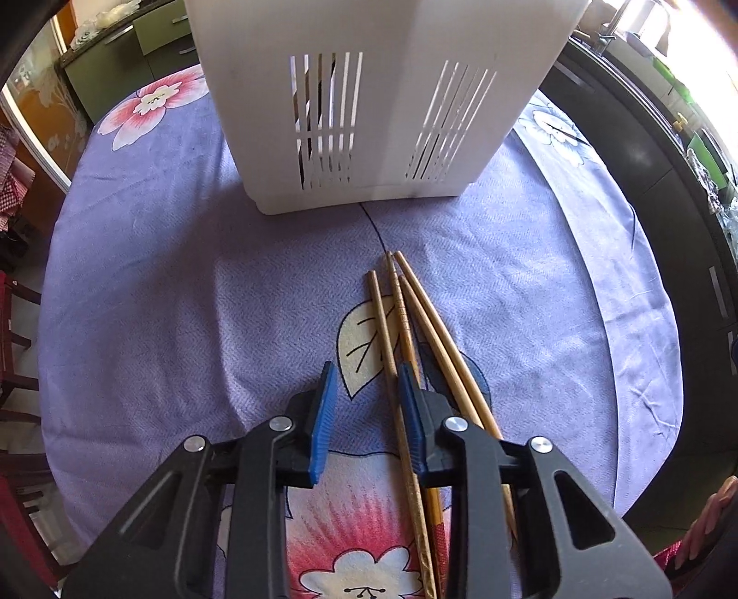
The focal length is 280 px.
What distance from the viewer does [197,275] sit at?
0.441 ft

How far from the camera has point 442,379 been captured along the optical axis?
0.436ft

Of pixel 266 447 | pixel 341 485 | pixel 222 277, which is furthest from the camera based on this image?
pixel 222 277

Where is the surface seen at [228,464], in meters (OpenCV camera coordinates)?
(-0.038, 0.044, 0.061)

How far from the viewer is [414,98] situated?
0.287 feet

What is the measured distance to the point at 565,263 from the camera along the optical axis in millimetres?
165

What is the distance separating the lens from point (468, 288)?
150mm

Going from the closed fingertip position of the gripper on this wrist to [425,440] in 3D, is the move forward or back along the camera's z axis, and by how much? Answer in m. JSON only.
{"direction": "back", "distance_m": 0.059}

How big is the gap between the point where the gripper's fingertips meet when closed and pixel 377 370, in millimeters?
6

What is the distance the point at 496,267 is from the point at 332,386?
0.116 metres

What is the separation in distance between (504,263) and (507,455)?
12.3 centimetres

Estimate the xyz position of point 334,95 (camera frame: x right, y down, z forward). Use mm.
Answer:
(-12, -74, 81)

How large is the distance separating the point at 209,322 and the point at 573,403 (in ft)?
0.711

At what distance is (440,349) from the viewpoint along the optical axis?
13.4cm

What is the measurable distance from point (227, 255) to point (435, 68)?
0.437ft

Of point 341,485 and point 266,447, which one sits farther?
point 341,485

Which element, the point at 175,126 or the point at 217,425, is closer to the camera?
the point at 217,425

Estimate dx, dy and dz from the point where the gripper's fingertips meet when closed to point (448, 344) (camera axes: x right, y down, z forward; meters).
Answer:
(0.041, -0.014, 0.005)

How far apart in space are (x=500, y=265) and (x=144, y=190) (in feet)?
0.819

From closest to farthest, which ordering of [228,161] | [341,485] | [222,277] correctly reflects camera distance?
[341,485]
[222,277]
[228,161]

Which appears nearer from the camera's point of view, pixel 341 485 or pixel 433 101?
pixel 433 101

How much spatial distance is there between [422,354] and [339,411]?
4.8 centimetres

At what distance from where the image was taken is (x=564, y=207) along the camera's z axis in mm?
182

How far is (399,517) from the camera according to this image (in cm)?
10.9

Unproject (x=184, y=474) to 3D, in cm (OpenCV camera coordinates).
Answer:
(-4.6, 4.4, 5.1)

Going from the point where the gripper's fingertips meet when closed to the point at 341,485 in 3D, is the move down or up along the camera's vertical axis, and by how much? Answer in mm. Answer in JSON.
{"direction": "down", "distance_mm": 51}

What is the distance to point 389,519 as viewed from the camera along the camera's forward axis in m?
0.108
